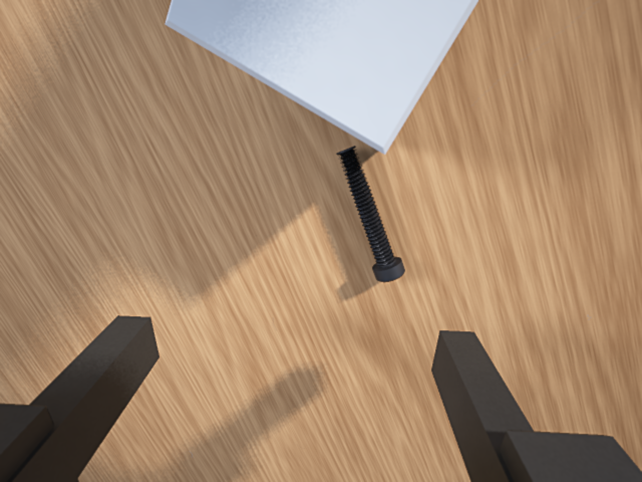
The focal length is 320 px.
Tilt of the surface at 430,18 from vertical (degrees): 90°
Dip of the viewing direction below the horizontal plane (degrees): 68°
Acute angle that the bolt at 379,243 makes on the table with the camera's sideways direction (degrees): 68°
